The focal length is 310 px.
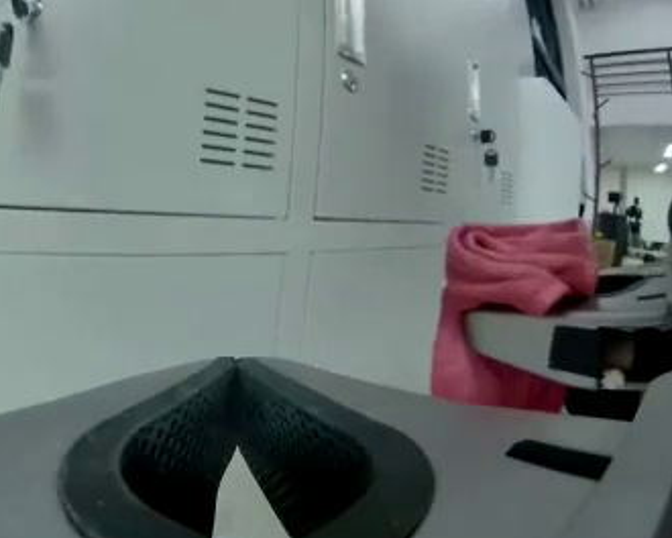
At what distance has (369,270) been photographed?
0.37 metres

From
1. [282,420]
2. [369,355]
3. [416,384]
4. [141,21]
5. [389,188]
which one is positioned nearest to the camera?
[282,420]

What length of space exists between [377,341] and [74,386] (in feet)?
1.12

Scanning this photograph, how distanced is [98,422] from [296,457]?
0.179ft

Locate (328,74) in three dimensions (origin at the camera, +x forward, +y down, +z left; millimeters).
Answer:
(268, -187, -3)

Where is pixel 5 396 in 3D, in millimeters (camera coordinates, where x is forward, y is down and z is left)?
(141, 114, 230)

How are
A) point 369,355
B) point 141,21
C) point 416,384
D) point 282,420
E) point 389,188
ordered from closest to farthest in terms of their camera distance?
point 282,420
point 141,21
point 389,188
point 369,355
point 416,384

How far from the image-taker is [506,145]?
61.3 centimetres

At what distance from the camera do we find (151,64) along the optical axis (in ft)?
0.52

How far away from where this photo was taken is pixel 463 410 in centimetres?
8.7

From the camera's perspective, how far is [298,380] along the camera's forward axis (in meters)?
0.10

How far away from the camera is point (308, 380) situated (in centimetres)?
10.1

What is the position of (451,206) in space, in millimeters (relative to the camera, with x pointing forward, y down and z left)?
(474, -88, -176)

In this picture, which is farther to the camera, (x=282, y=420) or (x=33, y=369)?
(x=33, y=369)

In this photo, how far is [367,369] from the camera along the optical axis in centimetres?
42.0

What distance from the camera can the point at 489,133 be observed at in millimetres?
477

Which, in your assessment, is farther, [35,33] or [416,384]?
[416,384]

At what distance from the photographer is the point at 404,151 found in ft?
1.21

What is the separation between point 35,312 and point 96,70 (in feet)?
0.59

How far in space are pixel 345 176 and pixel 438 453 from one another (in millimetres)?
276

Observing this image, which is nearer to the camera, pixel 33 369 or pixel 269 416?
pixel 269 416

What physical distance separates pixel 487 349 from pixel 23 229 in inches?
11.27
